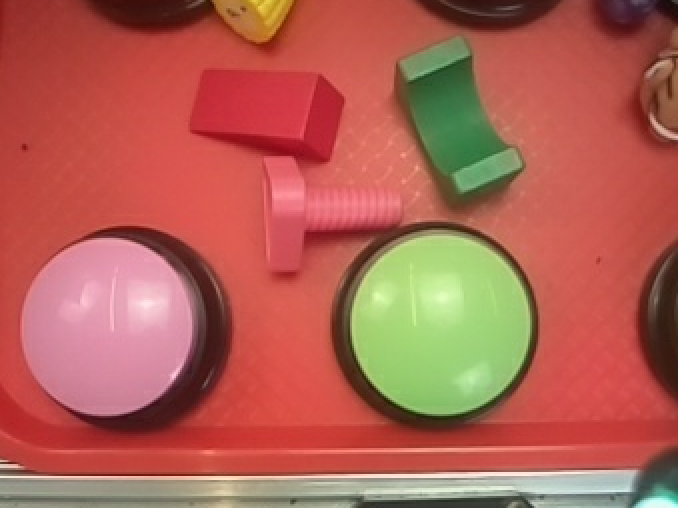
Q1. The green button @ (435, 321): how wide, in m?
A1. 0.08

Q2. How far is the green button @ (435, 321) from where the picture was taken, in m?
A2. 0.26

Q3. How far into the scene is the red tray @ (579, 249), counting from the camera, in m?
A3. 0.29

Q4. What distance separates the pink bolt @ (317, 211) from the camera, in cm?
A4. 27

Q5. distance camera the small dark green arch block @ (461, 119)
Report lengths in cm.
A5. 28

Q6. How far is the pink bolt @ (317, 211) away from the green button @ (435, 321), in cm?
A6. 7

